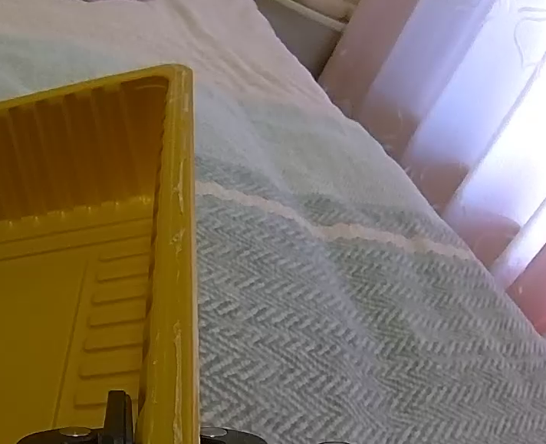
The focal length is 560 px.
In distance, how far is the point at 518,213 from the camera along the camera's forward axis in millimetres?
1178

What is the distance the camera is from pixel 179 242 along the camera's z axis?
142 mm

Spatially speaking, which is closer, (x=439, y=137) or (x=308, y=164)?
(x=308, y=164)

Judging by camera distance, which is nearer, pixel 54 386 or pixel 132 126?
pixel 54 386

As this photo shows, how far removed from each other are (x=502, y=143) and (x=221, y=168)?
0.966m

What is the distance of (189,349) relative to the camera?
113 millimetres

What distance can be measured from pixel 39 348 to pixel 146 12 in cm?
69.2

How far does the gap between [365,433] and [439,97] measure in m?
1.293

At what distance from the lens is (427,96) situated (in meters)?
1.500

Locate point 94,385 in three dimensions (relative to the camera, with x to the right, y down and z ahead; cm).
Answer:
(-5.7, 5.3, 17.5)

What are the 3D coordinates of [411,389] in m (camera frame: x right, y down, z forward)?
(0.093, 0.104, 0.354)

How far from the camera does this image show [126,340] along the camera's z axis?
0.666ft

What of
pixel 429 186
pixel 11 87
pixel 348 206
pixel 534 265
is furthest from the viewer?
pixel 429 186

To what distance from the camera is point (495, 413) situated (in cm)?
37.1

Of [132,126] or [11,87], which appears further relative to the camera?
[11,87]

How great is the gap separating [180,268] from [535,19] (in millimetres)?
1346

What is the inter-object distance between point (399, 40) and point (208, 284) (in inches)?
57.59

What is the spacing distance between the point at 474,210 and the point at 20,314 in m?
1.202

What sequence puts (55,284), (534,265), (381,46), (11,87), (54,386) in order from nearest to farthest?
(54,386)
(55,284)
(11,87)
(534,265)
(381,46)

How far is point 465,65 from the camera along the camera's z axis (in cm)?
138.6

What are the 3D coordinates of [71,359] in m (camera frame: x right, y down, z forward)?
(-0.074, 0.051, 0.201)

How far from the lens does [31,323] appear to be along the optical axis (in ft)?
0.718

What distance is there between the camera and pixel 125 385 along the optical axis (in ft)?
0.568
